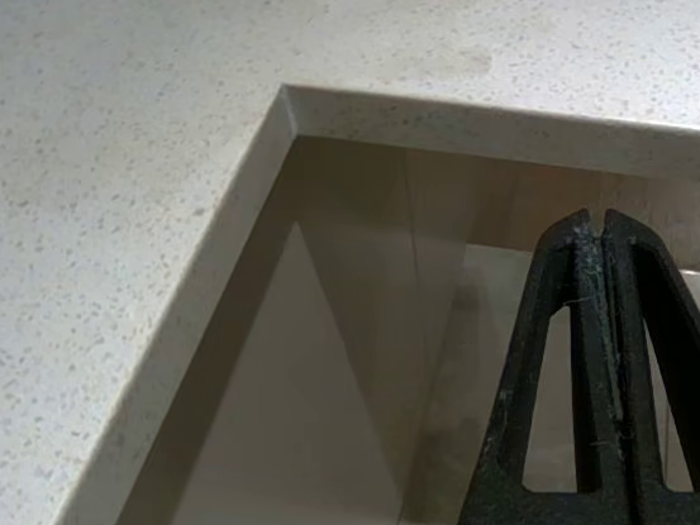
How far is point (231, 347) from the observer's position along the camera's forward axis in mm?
478

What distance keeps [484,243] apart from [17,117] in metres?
1.14

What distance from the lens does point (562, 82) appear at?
0.43m

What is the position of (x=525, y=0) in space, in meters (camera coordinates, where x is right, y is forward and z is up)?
(0.103, 0.480, 0.155)

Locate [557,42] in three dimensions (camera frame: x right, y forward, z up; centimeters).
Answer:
(11.5, 45.1, 12.3)

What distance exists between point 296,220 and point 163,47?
131 millimetres

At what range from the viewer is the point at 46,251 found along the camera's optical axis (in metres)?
0.39

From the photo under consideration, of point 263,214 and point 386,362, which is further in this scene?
point 386,362

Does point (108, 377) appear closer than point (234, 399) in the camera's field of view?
Yes

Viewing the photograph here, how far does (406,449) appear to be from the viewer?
109.9cm

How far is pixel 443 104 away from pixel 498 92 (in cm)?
2.9

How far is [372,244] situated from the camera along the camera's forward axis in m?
0.75

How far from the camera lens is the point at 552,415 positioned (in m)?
1.24

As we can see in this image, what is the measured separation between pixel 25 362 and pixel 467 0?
0.30m

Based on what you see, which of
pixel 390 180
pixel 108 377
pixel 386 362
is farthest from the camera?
pixel 386 362

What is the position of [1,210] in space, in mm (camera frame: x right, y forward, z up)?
(-152, 412, 23)

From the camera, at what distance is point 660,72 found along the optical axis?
1.394 ft

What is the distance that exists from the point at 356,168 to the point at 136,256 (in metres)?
0.31

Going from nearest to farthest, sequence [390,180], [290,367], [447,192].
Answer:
[290,367] < [390,180] < [447,192]

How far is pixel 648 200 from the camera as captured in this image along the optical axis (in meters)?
1.52

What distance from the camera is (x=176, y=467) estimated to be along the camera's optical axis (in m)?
0.43

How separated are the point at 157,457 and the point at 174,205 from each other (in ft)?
0.39

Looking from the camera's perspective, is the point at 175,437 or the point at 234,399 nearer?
the point at 175,437
